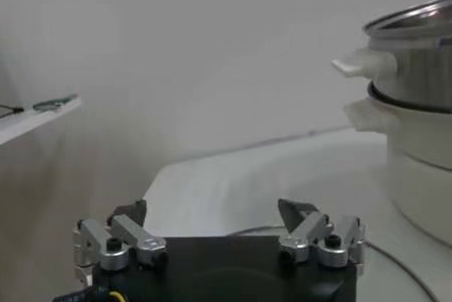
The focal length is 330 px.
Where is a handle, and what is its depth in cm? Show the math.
Pixel: (368, 63)
Opposite edges: (333, 60), (397, 66)
Apparent size = √((397 − 333)² + (66 − 60)²) = 64 px
Physical size ≈ 6.6 cm
Depth = focal length × physical size / apparent size = 330 × 6.6 / 64 = 34.0 cm
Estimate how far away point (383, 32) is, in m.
0.307
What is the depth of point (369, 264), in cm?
32.4
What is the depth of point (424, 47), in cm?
26.6
